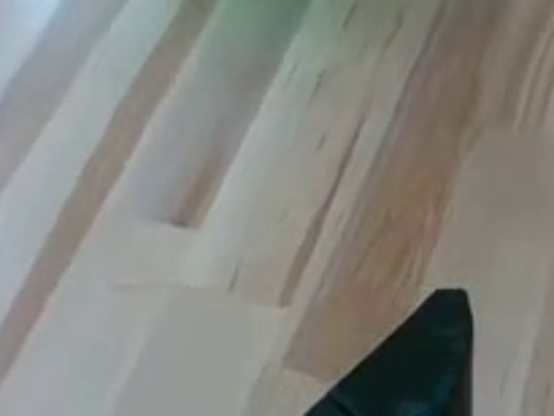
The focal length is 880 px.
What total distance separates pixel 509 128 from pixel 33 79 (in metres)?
0.213

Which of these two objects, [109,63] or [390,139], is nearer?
[390,139]

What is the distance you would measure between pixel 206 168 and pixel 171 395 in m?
0.094

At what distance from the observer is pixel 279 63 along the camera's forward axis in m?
0.386

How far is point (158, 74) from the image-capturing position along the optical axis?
0.400 metres

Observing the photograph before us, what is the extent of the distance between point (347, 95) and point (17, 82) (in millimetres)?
151

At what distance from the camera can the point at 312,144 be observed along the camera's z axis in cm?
35.8

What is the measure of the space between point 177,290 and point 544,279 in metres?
0.134

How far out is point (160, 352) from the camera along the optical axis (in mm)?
324

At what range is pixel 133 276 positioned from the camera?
344 mm

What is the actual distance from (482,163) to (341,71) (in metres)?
0.078

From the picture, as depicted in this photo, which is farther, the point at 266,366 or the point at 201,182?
the point at 201,182

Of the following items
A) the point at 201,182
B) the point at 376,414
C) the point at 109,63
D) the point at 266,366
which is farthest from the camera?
the point at 109,63

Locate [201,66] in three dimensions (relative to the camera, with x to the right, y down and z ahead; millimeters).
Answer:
(-31, -62, 397)

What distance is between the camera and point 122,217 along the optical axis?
1.184 ft

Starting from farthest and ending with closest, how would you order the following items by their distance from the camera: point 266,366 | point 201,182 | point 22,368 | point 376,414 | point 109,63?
1. point 109,63
2. point 201,182
3. point 22,368
4. point 266,366
5. point 376,414

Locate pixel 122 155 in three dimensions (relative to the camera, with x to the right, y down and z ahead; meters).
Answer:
(-0.061, -0.022, 0.379)

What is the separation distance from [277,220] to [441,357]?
261 mm

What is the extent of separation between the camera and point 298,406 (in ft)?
0.981

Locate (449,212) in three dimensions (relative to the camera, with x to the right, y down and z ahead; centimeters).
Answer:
(6.5, 0.2, 32.4)

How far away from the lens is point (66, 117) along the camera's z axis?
1.305 ft

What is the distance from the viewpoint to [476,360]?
29.0cm
